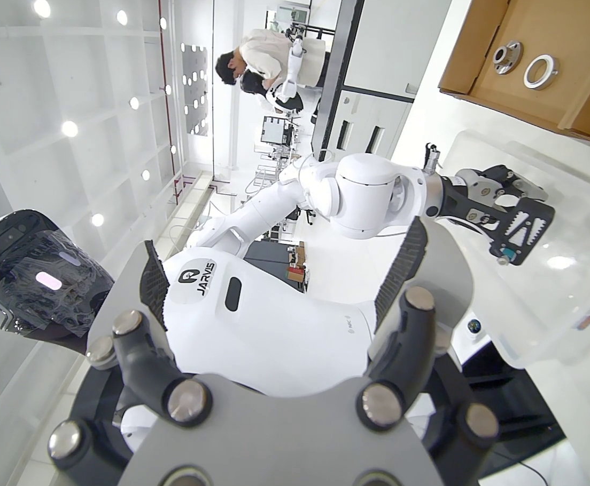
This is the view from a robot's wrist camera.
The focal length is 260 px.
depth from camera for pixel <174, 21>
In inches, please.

189.7 inches

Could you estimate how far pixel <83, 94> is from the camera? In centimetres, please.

343.0 centimetres

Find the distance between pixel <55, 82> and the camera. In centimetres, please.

297.5 centimetres

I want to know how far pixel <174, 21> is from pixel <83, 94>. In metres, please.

2.861 metres

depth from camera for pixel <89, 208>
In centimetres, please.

383.7 centimetres

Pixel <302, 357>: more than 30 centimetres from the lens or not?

yep

